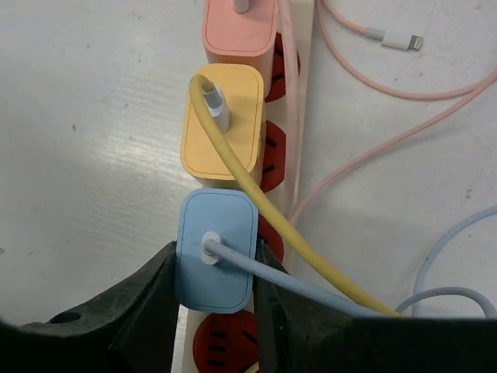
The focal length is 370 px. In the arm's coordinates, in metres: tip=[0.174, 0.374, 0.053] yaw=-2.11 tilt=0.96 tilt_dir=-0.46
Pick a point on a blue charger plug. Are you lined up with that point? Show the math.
Blue charger plug: pixel (210, 288)
Going straight down, the gripper lands at: (216, 253)
Offset right in the image ≈ 0.002 m
Offset up in the image ≈ -0.011 m
Image right, in the arm's axes = (cos(yaw), sin(yaw)) = (cos(-2.11), sin(-2.11)) = (-0.513, -0.858)
Image up, in the arm's axes = (-sin(yaw), cos(yaw)) = (0.858, -0.513)
Move = offset right × image right + offset up × image up = 0.002 × (-0.513, -0.858) + (-0.011) × (0.858, -0.513) = (-0.010, 0.004) m
Goal = tip + move = (0.174, 0.374) + (-0.010, 0.004) = (0.164, 0.378) m
Distance to move = √((-0.010)² + 0.004²) = 0.011 m
Lined up (within 0.02 m)? 0.011 < 0.02, so yes
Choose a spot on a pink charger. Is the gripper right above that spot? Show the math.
Pink charger: pixel (239, 14)
Going straight down, the gripper lands at: (216, 253)
Offset right in the image ≈ 0.012 m
Offset up in the image ≈ 0.087 m
Image right, in the arm's axes = (cos(yaw), sin(yaw)) = (cos(-2.11), sin(-2.11)) = (-0.513, -0.858)
Image up, in the arm's axes = (-sin(yaw), cos(yaw)) = (0.858, -0.513)
Move = offset right × image right + offset up × image up = 0.012 × (-0.513, -0.858) + 0.087 × (0.858, -0.513) = (0.068, -0.055) m
Goal = tip + move = (0.174, 0.374) + (0.068, -0.055) = (0.242, 0.319) m
Distance to move = √(0.068² + (-0.055)²) = 0.087 m
Lined up (within 0.02 m)? 0.087 ≥ 0.02, so no
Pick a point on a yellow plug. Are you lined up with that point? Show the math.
Yellow plug: pixel (239, 82)
Going straight down, the gripper lands at: (216, 253)
Offset right in the image ≈ 0.012 m
Offset up in the image ≈ 0.061 m
Image right, in the arm's axes = (cos(yaw), sin(yaw)) = (cos(-2.11), sin(-2.11)) = (-0.513, -0.858)
Image up, in the arm's axes = (-sin(yaw), cos(yaw)) = (0.858, -0.513)
Move = offset right × image right + offset up × image up = 0.012 × (-0.513, -0.858) + 0.061 × (0.858, -0.513) = (0.046, -0.042) m
Goal = tip + move = (0.174, 0.374) + (0.046, -0.042) = (0.220, 0.332) m
Distance to move = √(0.046² + (-0.042)²) = 0.062 m
Lined up (within 0.02 m)? 0.062 ≥ 0.02, so no
